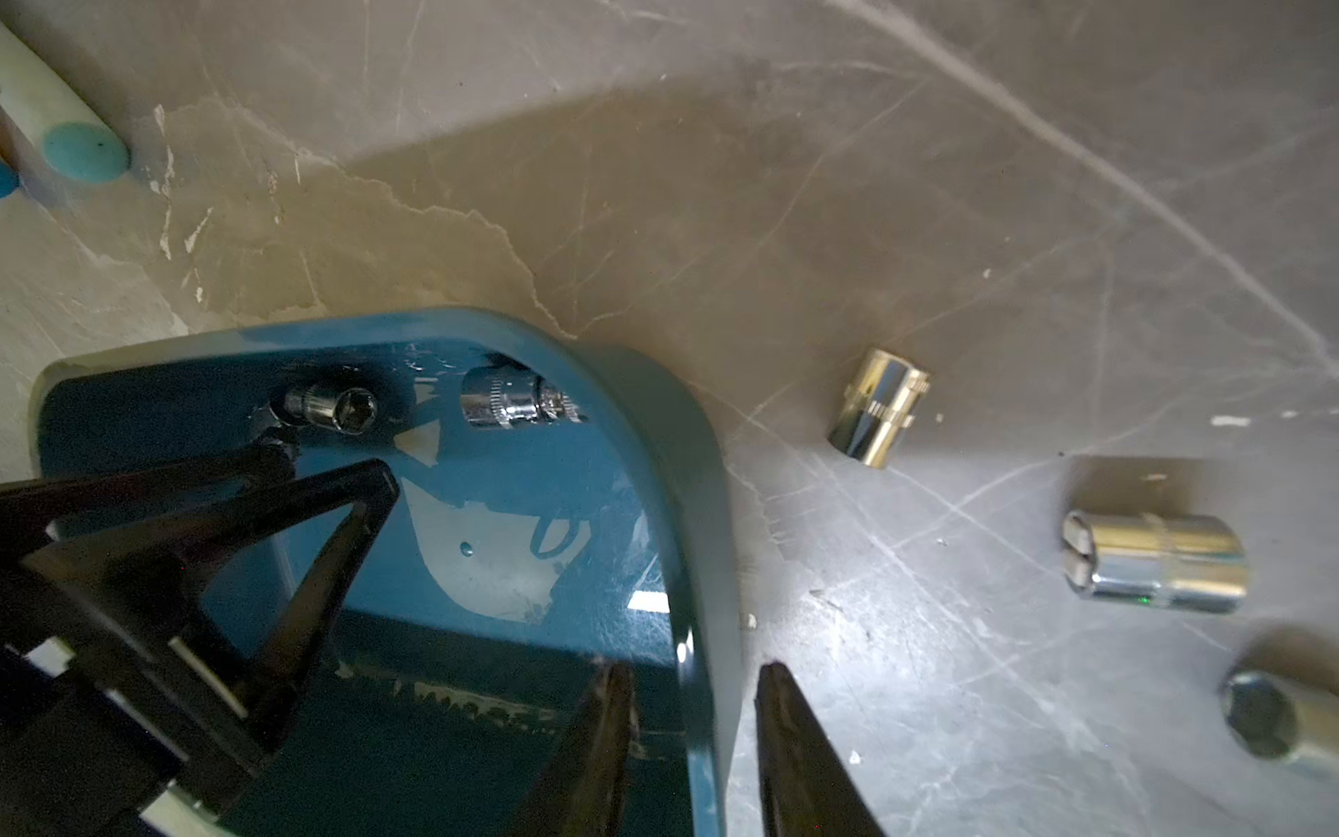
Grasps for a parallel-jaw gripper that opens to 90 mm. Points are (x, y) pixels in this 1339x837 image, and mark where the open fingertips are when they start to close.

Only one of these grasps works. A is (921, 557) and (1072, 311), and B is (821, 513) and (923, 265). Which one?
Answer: B

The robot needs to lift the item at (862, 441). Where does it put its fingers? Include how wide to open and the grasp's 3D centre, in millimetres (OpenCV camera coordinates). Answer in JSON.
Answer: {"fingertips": [[808, 371], [948, 437]], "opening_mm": 39, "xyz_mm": [53, -4, 126]}

